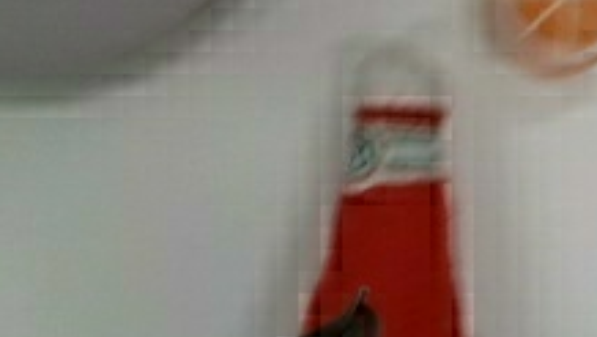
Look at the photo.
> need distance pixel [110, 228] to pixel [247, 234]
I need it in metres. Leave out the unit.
0.049
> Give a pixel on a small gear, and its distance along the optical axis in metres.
No small gear in view
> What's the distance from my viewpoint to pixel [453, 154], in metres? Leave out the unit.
0.291
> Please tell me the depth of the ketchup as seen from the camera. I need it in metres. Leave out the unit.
0.275
